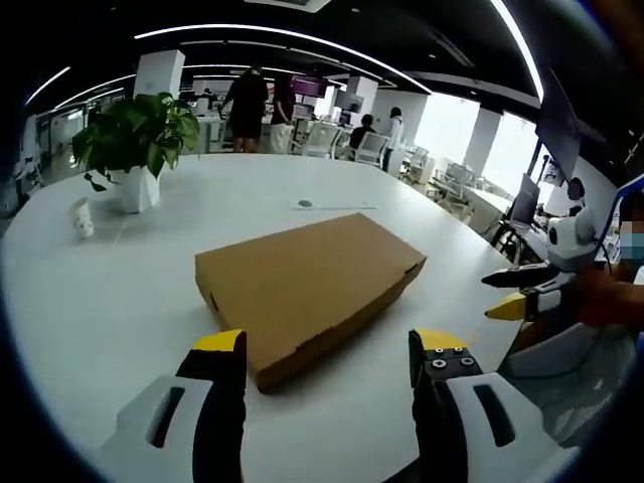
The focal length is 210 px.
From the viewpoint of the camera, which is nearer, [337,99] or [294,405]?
[294,405]

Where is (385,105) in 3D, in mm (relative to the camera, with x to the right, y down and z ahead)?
(1806, -4330, 5681)

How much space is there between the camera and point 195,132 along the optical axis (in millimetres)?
430

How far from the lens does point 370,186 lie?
868 millimetres

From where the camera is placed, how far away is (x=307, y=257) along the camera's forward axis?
257 millimetres

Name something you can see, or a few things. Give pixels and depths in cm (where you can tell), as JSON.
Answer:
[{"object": "round white table", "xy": [101, 302]}, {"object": "potted green plant", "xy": [136, 141]}, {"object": "flat sheet", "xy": [332, 205], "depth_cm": 62.2}, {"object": "closed brown cardboard shoe box", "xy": [307, 287], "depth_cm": 21.5}, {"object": "small white cup", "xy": [83, 218]}]

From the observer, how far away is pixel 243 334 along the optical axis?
107mm

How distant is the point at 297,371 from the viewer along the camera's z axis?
0.216 meters

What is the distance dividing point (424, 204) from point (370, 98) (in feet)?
20.799

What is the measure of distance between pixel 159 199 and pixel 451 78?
5563 mm

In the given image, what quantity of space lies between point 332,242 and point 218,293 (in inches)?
6.57

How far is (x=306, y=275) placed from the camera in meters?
0.230

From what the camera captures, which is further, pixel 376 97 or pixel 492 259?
pixel 376 97

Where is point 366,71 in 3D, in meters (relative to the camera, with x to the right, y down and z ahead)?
(1.071, -4.850, 4.667)

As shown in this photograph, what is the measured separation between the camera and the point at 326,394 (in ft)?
0.651

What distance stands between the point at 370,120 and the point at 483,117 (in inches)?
137.50

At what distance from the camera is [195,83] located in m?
3.782

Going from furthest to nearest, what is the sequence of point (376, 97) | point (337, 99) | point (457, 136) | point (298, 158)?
point (376, 97) > point (457, 136) > point (337, 99) > point (298, 158)
